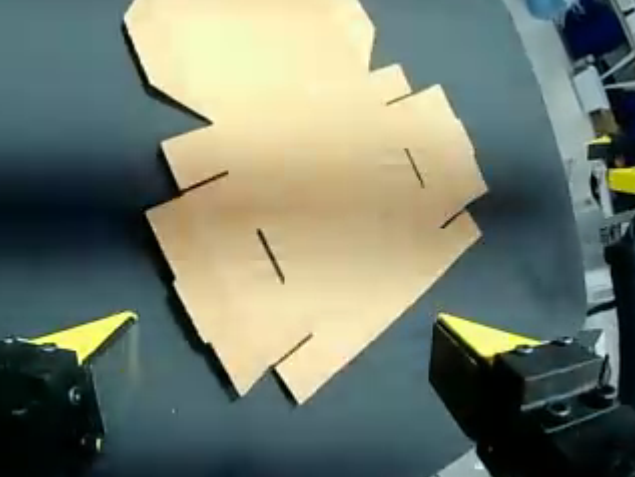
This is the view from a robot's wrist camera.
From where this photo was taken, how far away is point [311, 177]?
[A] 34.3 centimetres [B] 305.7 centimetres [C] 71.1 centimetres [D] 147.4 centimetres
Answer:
A
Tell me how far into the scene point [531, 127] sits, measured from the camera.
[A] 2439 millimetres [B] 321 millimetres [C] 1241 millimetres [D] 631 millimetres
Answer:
D
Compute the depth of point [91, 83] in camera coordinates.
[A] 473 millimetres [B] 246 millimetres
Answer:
B
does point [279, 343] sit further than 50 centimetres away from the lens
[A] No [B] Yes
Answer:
A
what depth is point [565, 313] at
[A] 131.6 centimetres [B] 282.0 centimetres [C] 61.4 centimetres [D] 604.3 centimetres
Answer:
C
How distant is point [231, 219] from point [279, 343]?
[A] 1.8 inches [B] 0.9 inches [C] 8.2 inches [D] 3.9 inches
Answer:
D
